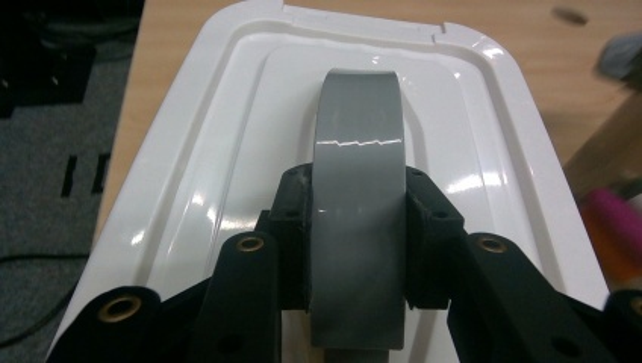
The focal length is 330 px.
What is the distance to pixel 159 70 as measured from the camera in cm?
30.1

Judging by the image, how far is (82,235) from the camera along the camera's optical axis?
835mm

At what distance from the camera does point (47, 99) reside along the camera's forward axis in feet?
3.548

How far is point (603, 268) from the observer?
22.1 cm

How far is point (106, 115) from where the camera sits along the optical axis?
3.496 ft

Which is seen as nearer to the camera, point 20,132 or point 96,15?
point 20,132

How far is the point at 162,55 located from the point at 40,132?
99.3cm

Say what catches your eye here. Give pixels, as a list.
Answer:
- lid (492, 144)
- grey handle (356, 129)

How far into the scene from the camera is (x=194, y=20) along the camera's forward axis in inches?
13.97

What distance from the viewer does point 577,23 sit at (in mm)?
436

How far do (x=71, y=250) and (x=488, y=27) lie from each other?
0.989 metres

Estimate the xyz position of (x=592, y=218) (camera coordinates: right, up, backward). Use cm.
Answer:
(18.6, -2.5, -22.3)

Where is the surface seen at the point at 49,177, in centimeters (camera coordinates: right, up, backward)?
(-76.6, 1.2, -91.8)

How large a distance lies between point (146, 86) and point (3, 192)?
924mm

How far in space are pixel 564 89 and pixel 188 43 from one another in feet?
1.289

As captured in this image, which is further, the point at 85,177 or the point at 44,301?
the point at 85,177

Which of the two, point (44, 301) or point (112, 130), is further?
point (112, 130)

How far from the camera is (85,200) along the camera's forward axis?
89.0 centimetres
